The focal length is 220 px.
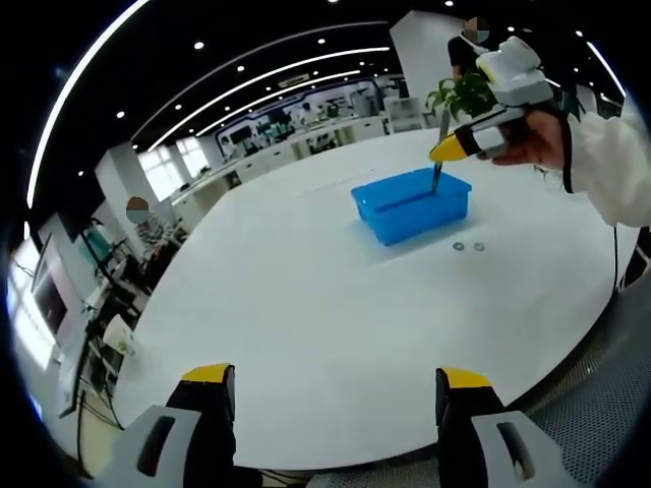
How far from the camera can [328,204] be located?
1.510ft

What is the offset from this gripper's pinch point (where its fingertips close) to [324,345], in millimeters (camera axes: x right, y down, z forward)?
(-18, 24, 93)

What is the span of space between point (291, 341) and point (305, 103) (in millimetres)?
5768

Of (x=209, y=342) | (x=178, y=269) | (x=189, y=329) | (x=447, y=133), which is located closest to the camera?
(x=447, y=133)

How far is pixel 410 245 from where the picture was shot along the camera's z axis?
0.933 feet

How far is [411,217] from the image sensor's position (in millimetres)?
273

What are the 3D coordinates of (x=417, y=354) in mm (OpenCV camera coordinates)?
(71, 81, 173)

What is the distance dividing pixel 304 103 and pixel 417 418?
5.88 m

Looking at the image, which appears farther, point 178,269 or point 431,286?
point 178,269

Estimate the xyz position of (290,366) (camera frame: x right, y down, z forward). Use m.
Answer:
(-0.050, 0.104, 0.199)

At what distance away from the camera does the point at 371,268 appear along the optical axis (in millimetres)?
273

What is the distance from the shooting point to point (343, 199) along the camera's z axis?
458 millimetres

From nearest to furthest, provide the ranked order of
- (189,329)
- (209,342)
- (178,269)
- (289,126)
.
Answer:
(209,342) < (189,329) < (178,269) < (289,126)

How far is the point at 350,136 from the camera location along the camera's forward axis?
8.147 feet

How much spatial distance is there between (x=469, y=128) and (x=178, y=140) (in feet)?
22.39

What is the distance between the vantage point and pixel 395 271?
0.26 metres

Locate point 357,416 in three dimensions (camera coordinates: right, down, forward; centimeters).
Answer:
(1.5, 12.6, 14.6)

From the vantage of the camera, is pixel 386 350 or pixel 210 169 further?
pixel 210 169

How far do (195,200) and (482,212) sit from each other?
10.813ft

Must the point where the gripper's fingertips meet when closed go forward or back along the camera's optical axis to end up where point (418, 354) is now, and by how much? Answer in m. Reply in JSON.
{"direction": "forward", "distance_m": 0.057}

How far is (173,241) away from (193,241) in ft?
4.84

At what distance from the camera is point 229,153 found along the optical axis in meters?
4.53

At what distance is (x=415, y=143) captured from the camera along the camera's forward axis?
0.72 metres

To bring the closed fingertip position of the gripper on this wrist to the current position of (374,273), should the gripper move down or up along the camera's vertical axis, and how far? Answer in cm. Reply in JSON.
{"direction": "up", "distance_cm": 4.7}

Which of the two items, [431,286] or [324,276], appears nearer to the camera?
[431,286]

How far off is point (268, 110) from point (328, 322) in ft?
19.22

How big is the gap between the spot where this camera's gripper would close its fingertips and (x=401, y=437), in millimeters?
88
